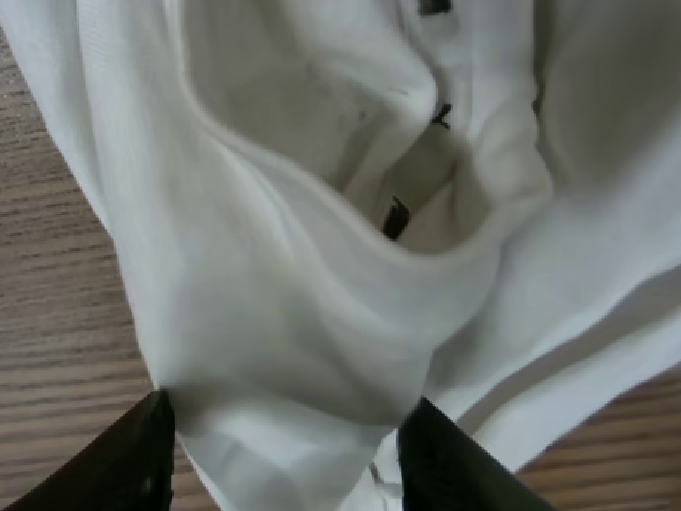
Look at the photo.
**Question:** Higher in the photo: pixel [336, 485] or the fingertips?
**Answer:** the fingertips

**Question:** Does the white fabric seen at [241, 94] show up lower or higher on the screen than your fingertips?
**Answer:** higher

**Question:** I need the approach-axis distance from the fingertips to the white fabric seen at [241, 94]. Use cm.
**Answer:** 1.0

